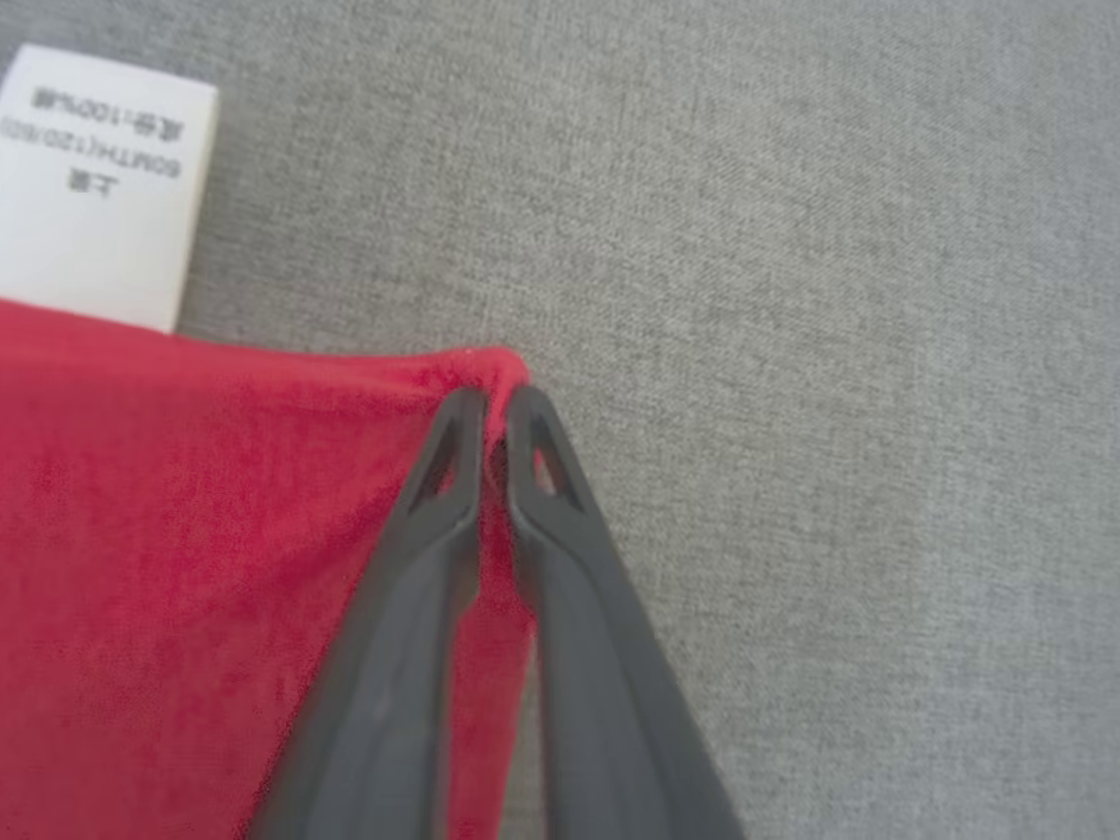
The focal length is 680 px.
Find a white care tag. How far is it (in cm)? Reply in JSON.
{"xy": [102, 126], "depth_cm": 8.9}
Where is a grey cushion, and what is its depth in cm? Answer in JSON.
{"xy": [777, 123], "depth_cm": 13.1}
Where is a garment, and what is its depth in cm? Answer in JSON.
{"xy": [9, 516], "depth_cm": 8.4}
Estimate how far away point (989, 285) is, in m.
0.143
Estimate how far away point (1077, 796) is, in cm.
13.2
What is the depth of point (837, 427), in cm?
12.5
